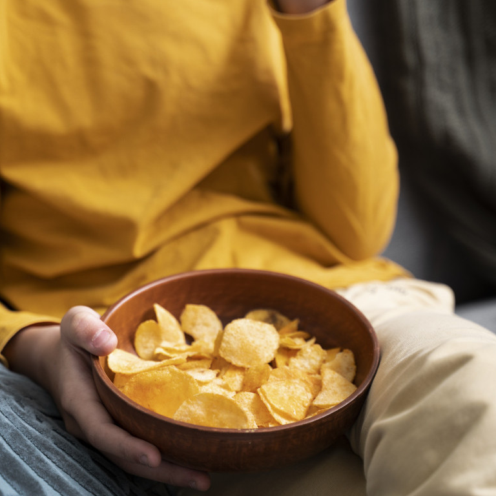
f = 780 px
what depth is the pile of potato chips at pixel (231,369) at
That's 526 mm.

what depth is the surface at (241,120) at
That's 719 mm.

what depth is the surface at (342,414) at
That's 465 mm.

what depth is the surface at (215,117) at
That's 711 mm.

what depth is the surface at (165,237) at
That's 709 mm.

